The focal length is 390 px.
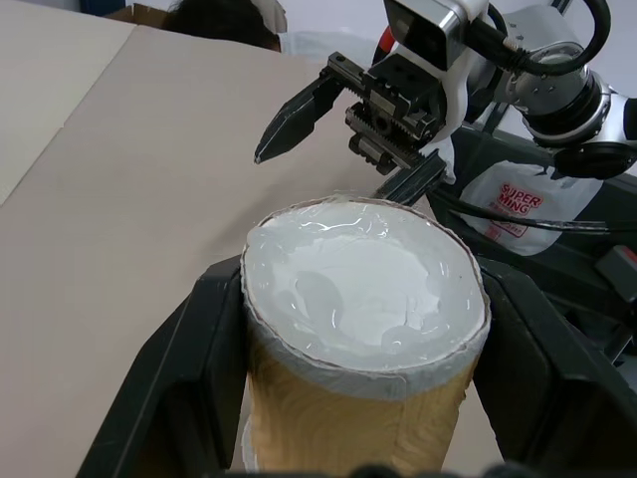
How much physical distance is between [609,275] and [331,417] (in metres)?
1.125

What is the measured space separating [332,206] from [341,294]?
0.028 m

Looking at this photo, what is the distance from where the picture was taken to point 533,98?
300 mm

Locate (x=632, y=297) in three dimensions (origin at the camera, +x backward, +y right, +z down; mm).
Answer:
(-905, 733, 133)

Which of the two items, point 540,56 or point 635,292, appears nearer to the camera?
point 540,56

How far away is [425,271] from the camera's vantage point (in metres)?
0.083

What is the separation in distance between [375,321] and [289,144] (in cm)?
18.1

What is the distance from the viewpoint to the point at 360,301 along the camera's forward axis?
3.03 inches

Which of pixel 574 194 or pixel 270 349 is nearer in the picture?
pixel 270 349

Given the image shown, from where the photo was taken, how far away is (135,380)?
0.061 metres

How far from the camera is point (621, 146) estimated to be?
327 mm

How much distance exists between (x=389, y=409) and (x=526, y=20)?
299 millimetres

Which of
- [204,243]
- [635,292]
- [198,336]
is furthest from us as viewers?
[635,292]

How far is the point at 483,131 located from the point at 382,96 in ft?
2.858

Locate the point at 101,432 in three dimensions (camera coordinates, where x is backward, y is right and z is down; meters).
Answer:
(-0.057, -0.032, 0.029)

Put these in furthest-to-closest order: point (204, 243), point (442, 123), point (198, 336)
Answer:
1. point (204, 243)
2. point (442, 123)
3. point (198, 336)

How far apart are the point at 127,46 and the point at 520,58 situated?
504mm

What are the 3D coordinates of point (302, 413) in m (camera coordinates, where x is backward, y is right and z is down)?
(-0.072, -0.003, 0.032)

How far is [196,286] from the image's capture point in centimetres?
7.9

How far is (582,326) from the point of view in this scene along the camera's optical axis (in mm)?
957

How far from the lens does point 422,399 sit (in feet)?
0.223

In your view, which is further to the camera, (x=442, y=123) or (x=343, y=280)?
(x=442, y=123)

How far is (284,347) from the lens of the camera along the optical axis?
6.6 cm
